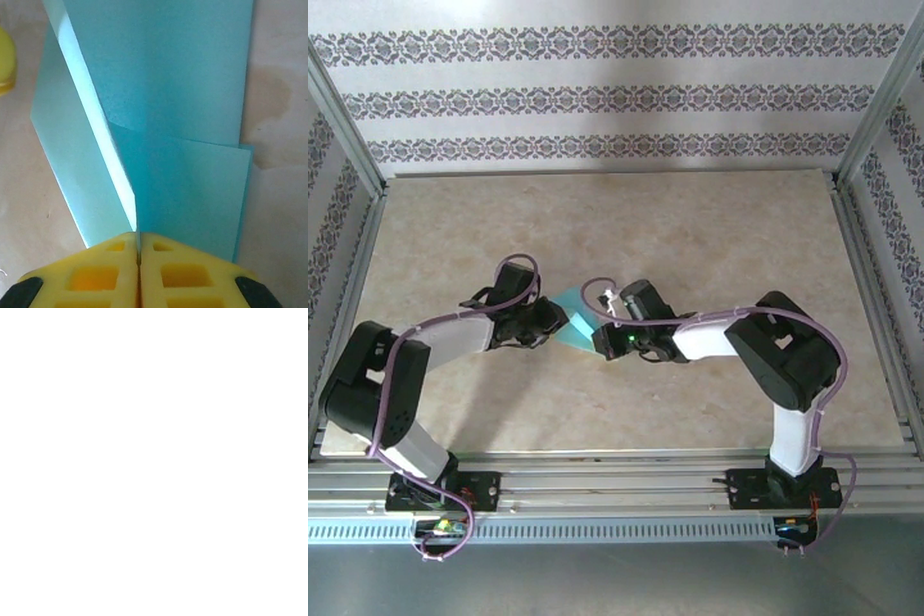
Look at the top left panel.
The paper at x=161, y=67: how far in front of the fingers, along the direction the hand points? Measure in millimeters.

About 37 mm along the axis.

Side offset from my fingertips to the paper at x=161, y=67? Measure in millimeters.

Approximately 8 mm to the right.

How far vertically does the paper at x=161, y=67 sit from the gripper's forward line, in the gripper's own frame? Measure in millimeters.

Move 49 mm up.

